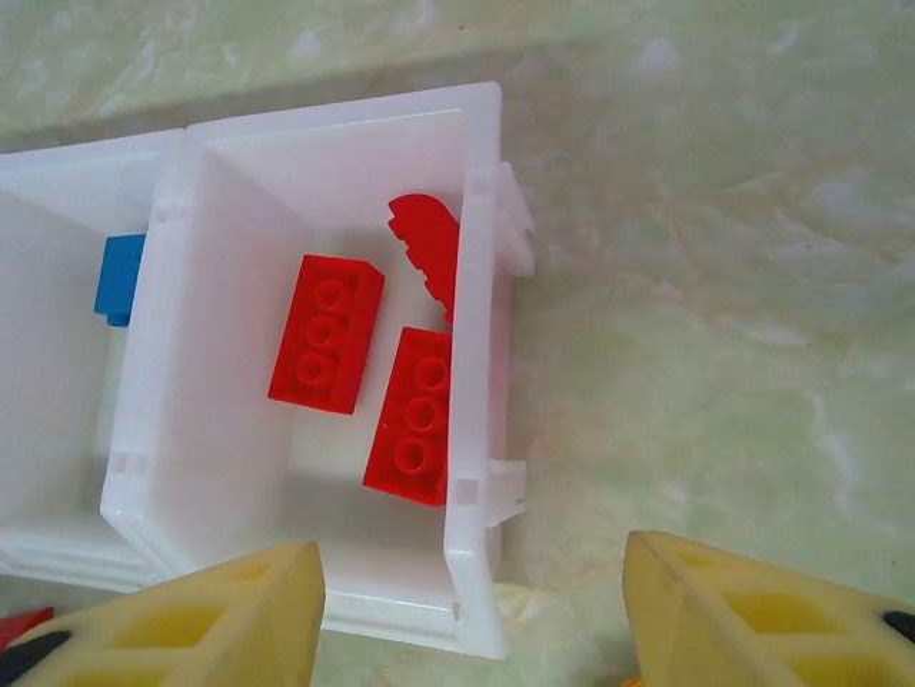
Someone named the side of the red lego at [322, 357] that the blue lego at [122, 256] is on and got it right. Which side did they name, left or right? Answer: left
Suppose the left side of the image were blacked out. Would the blue lego at [122, 256] be hidden? Answer: yes
